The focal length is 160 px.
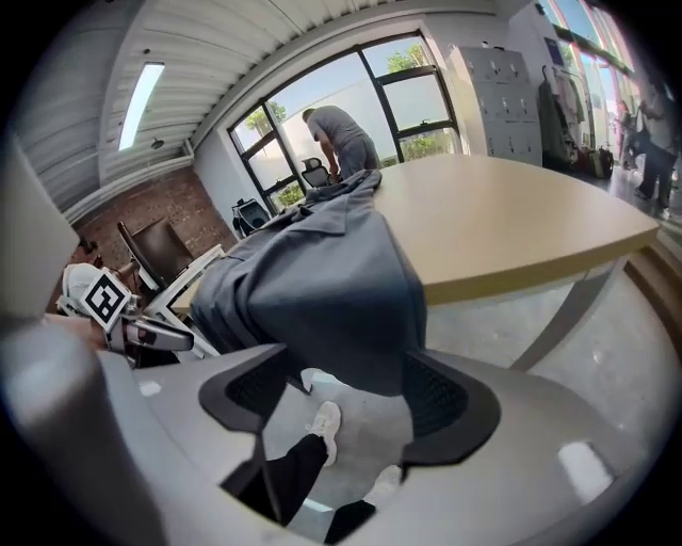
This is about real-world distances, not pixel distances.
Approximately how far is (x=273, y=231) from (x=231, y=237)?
3703 millimetres

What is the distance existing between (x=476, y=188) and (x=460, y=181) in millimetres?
56

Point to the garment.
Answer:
[310,287]

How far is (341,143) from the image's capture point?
3.938ft

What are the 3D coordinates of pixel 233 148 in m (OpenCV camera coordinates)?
(-2.048, -2.195, 2.154)

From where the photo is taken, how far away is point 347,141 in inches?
46.50

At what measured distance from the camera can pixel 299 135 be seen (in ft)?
6.764

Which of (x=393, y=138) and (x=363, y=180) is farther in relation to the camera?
(x=393, y=138)

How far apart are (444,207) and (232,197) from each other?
3.610 meters

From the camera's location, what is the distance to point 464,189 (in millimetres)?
202

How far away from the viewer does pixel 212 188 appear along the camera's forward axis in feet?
8.213

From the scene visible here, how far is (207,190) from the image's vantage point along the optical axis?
254.5 cm

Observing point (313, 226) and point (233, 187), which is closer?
point (313, 226)

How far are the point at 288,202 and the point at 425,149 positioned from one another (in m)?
2.487

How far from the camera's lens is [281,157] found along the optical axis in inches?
90.61

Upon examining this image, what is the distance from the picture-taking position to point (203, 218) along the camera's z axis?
98.96 inches

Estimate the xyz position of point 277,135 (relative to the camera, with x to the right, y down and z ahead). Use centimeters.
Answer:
(-111.6, -215.8, 203.9)

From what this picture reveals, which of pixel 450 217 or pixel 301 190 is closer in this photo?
pixel 450 217
